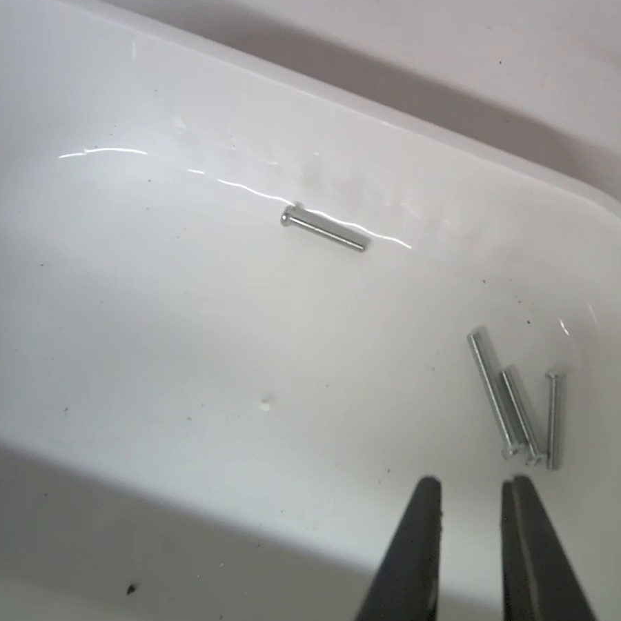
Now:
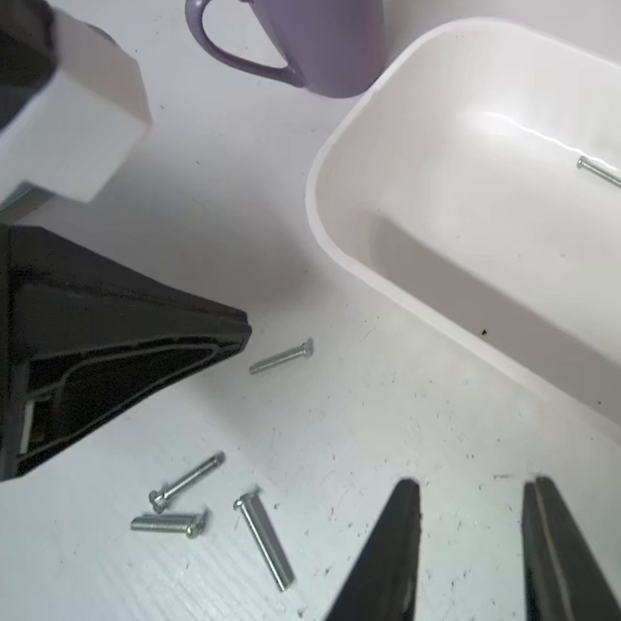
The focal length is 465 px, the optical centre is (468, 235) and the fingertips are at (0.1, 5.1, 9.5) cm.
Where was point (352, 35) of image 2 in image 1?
out of view
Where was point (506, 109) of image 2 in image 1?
[141, 138]
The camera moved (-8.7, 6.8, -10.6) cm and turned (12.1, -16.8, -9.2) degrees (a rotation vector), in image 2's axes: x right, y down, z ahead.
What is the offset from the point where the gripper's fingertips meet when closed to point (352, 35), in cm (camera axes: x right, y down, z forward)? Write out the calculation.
Match in image 1: out of view, so can't triangulate
Depth by eye ≈ 28.0 cm
Right of the camera ≈ -7.0 cm
Down from the camera ≈ -11.2 cm
From the fingertips = (right, down, depth) - fingertips = (-7.0, -11.2, 28.0) - (0.1, 5.1, 9.5) = (-7.1, -16.3, 18.5) cm
Would closing now pinch that exact spot? no
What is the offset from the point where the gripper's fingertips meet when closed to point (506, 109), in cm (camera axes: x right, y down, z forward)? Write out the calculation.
Match in image 1: (141, 138)
Lens distortion: small
Without the rotation = (141, 138) rotated by (-12.1, 16.8, 9.2) degrees = (328, 211)
Parallax in x = 328 - 506 = -178 px
Pixels from centre = 328 - 468 = -140 px
Depth = (focal length * move right - pixels from centre * move ahead) / parallax = (465 * (-8.7) - (-140) * (-10.6)) / (-178) = (-4045.5 - 1484) / (-178) = -5529.5 / (-178) = 31.1 cm
Right of the camera ≈ 2.5 cm
Down from the camera ≈ -7.8 cm
From the fingertips = (right, down, depth) - fingertips = (2.5, -7.8, 31.1) - (0.1, 5.1, 9.5) = (2.4, -12.9, 21.6) cm
Would closing now pinch that exact spot? no
